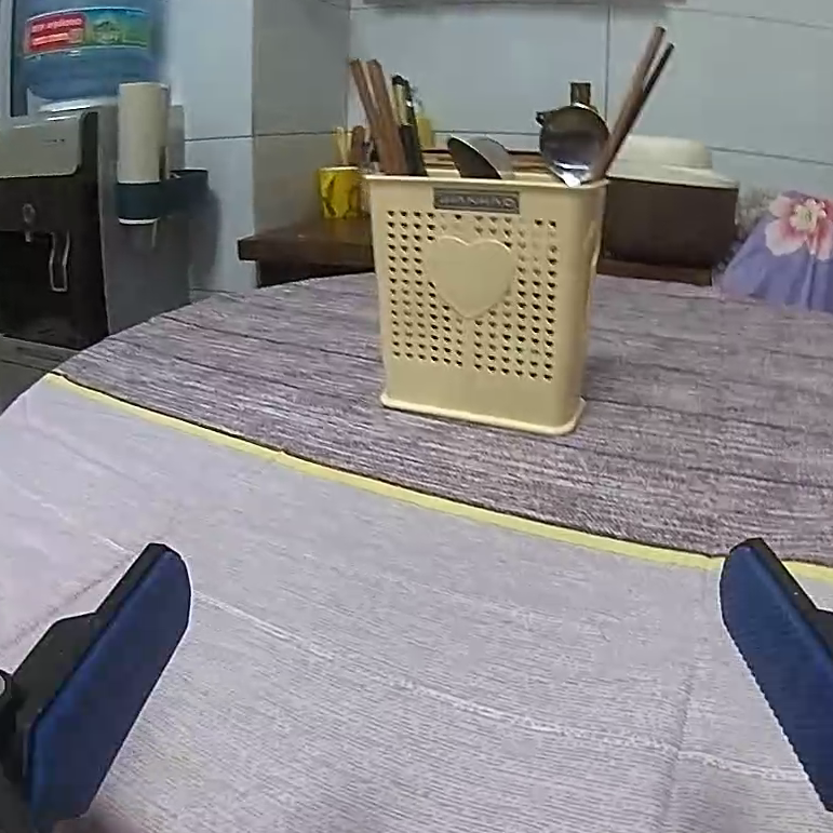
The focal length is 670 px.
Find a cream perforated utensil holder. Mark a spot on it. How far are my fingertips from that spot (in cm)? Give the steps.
Where the fingertips would meet: at (460, 541), depth ~ 12.9 cm
Cream perforated utensil holder: at (485, 272), depth ~ 39.1 cm
Ahead = object depth - fingertip depth = 39.1 - 12.9 = 26.2 cm
Right of the fingertips ~ 1.7 cm
Down from the fingertips ~ -8.7 cm
Total distance = sqrt(ahead**2 + right**2 + down**2) = sqrt(26.2**2 + 1.7**2 + (-8.7)**2) = 27.7 cm
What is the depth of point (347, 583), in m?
0.273
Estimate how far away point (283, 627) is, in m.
0.243
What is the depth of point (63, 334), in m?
1.050
